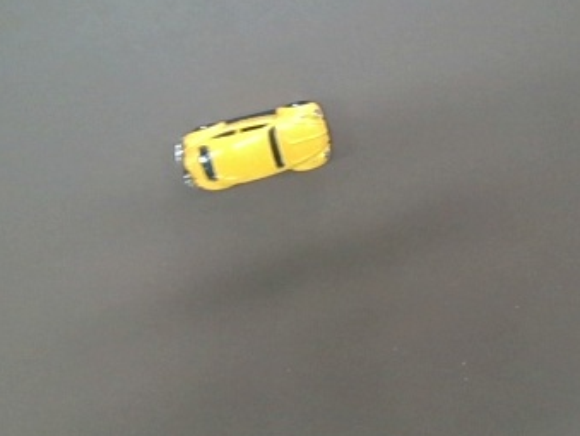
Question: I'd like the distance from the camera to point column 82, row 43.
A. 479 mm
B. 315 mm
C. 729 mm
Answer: A

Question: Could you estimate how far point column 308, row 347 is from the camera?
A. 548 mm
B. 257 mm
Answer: A

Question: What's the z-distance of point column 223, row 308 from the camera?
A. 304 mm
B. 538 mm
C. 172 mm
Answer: B

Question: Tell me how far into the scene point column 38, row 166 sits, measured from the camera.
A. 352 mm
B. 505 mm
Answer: B

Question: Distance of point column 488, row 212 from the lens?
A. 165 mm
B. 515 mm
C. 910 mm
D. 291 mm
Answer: B

